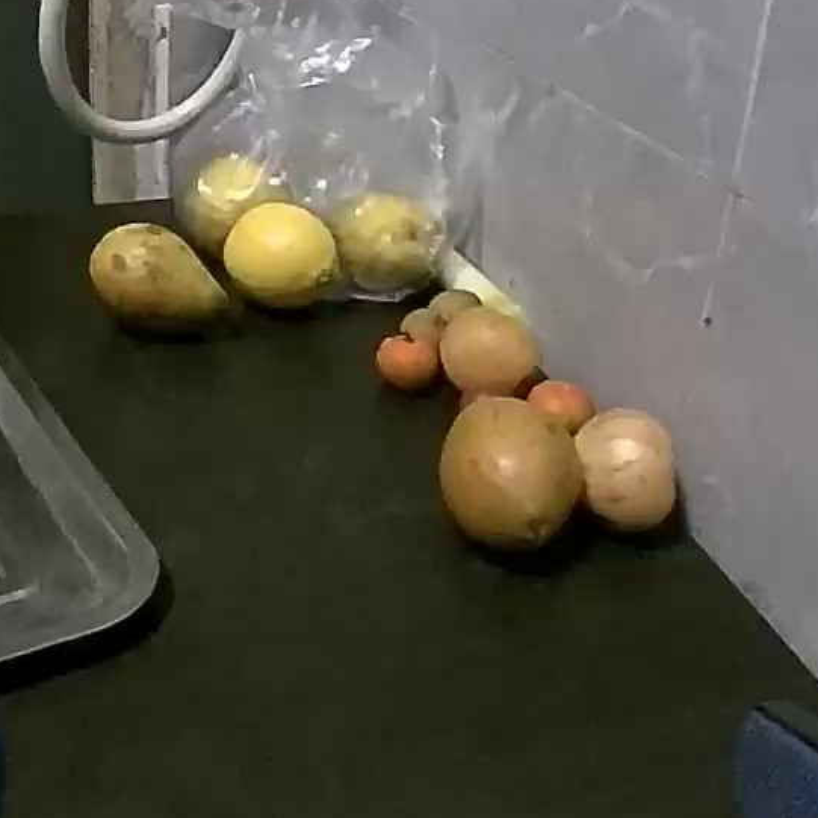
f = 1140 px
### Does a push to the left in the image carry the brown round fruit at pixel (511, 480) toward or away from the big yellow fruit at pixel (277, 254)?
Toward.

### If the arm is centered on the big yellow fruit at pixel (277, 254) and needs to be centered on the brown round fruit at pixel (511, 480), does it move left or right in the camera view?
Right.

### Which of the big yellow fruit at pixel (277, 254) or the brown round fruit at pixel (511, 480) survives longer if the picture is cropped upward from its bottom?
The big yellow fruit.

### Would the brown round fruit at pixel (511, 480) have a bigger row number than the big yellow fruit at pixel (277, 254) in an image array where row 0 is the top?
Yes.

